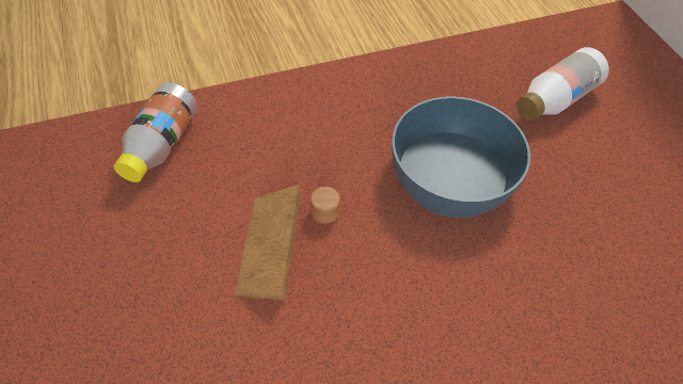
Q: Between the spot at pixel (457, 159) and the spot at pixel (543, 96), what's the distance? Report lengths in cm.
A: Approximately 12.6 centimeters.
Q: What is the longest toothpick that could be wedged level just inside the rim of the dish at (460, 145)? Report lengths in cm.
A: Approximately 13.8 centimeters.
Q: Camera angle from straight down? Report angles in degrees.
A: Approximately 36°.
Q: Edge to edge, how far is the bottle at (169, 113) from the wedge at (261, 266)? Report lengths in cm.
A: Approximately 10.5 centimeters.
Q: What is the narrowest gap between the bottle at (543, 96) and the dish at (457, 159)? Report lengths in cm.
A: Approximately 4.8 centimeters.
